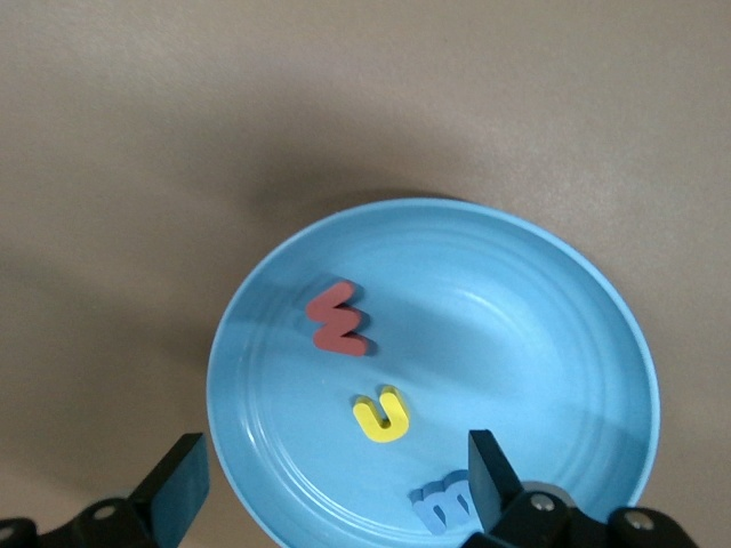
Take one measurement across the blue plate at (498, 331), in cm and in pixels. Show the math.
Real size ≈ 18.9 cm
Edges: (209, 375), (652, 369)
Apparent size = sqrt((652 - 209)^2 + (375 - 369)^2) = 443 px
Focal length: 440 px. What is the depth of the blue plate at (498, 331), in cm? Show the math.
Distance from the camera = focal length * real size / apparent size = 440 * 18.9 / 443 = 18.8 cm
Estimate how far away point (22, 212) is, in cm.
22.5
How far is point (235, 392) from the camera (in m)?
0.21
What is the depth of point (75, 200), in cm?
22.0
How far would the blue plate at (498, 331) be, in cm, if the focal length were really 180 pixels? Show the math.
Distance from the camera = focal length * real size / apparent size = 180 * 18.9 / 443 = 7.7 cm
